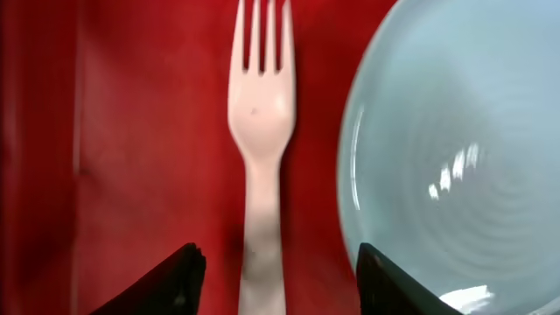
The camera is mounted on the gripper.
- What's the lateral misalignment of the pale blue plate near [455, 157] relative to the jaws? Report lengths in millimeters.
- Right: 81 millimeters.
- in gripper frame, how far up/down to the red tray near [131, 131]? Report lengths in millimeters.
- Up: 34 millimeters.
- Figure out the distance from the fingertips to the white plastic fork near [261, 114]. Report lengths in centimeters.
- 5.2 centimeters.
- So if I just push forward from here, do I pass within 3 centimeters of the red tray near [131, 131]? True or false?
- False.
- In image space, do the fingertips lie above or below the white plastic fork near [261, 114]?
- Below.
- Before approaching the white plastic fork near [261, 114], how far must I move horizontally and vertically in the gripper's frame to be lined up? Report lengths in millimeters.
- Left: 6 millimeters; up: 40 millimeters.
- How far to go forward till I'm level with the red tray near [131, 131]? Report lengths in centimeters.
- 2.9 centimeters.
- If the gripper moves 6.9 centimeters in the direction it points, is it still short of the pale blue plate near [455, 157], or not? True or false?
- False.
